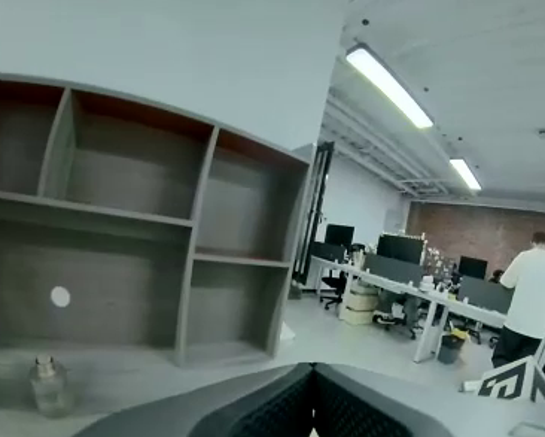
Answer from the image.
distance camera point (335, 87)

Looks like 2.422 m.

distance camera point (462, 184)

Looks like 3.500 m.

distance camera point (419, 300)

Looks like 2.379 m.

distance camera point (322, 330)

Looks like 2.386 m.

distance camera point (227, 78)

Looks like 0.583 m.

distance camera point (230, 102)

Looks like 0.594 m.

